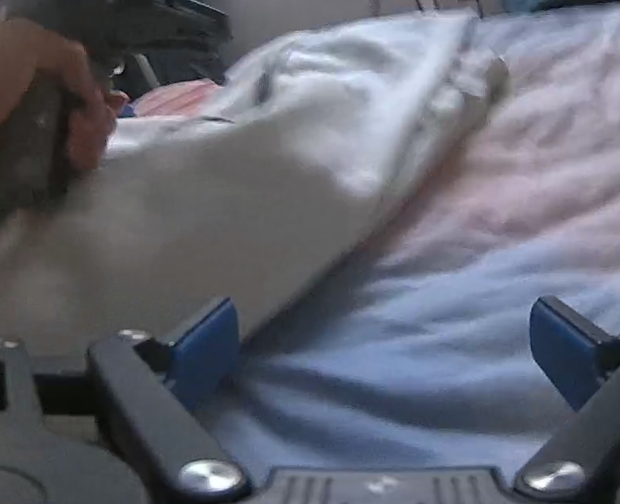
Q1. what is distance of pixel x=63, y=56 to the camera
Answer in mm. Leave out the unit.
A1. 281

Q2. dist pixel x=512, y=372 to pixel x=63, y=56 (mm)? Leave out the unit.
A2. 264

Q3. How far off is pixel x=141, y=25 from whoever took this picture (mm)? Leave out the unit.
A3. 322

